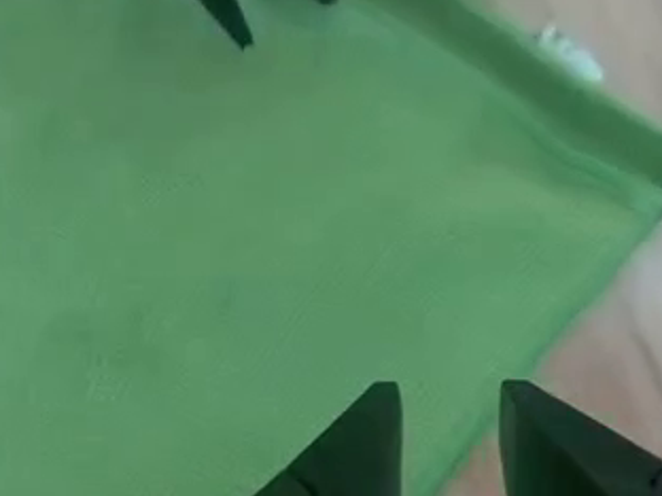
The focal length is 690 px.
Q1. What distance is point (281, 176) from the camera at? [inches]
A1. 7.8 in

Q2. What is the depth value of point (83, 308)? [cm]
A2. 19.7 cm

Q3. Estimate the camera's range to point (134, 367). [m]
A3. 0.192 m

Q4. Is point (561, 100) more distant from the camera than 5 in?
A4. yes

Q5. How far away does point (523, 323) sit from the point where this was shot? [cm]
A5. 18.3 cm

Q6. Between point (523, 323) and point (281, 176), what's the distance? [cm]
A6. 7.8 cm

